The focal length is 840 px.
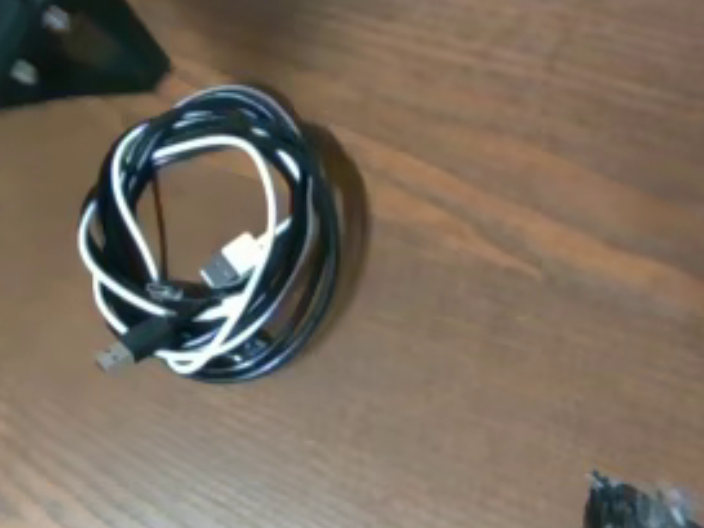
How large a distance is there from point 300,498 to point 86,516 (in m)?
0.096

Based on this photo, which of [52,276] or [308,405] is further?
[52,276]

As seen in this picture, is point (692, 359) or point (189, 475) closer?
point (692, 359)

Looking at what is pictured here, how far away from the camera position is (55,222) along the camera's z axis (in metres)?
0.392

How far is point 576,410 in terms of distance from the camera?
12.74 inches

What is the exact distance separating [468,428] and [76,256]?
0.194 meters

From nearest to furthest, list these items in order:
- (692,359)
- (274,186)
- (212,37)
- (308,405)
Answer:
(692,359)
(308,405)
(274,186)
(212,37)

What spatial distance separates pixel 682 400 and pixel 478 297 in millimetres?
79

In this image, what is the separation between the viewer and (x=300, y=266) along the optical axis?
1.137 ft

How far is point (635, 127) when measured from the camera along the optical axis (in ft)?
1.151

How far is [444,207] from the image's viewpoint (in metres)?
0.356

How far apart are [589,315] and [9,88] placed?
0.225m

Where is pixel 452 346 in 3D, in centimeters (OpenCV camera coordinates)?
(3.8, 3.2, 33.9)

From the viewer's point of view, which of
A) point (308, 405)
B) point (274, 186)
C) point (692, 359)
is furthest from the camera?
point (274, 186)

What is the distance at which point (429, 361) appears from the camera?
33.9cm

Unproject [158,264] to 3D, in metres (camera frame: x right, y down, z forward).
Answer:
(-0.089, 0.000, 0.374)

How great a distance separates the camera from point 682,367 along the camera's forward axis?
1.055ft

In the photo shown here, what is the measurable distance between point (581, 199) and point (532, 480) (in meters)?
0.110

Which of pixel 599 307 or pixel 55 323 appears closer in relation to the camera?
pixel 599 307

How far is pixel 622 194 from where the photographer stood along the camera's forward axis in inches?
13.53

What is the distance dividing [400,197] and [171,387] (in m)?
0.127

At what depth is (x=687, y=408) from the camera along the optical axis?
12.48 inches

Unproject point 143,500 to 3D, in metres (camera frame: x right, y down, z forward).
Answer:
(-0.088, 0.101, 0.343)
